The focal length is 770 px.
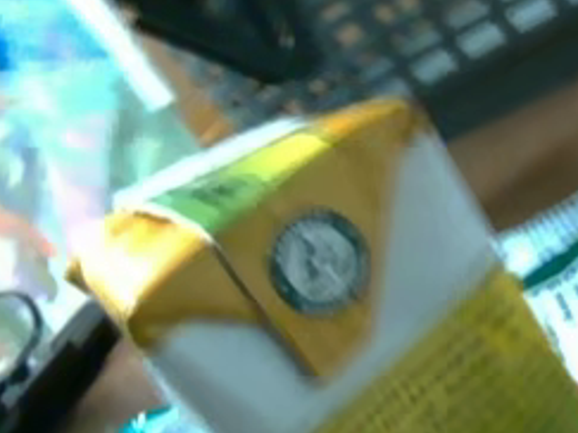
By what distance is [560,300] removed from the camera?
25.3cm

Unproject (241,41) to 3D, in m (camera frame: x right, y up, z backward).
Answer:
(-0.016, 0.067, -0.311)

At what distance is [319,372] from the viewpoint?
0.256 feet

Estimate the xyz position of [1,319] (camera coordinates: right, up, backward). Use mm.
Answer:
(-412, -155, -1220)

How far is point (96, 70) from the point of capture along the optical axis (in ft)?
3.354

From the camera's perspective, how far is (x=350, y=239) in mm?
80

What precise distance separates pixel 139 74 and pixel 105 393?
566 millimetres

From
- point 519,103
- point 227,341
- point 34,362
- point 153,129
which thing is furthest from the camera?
point 153,129

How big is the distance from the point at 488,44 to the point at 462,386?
447 mm

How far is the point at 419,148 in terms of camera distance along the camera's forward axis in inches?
3.31

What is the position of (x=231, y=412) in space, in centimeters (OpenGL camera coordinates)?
(-0.5, -1.9, -7.6)

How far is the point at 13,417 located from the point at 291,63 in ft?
1.039

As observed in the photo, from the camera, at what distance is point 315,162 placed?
7.9 cm

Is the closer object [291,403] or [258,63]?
[291,403]

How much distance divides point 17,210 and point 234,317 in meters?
1.120

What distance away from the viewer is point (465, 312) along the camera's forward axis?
0.085 meters

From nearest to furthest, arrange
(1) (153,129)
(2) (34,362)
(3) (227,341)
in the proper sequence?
(3) (227,341) → (2) (34,362) → (1) (153,129)

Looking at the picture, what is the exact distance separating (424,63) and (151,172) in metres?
0.609

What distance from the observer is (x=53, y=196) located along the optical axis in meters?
1.114

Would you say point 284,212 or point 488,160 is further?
point 488,160

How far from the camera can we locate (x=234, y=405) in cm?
7.6

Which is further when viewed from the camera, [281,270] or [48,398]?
[48,398]
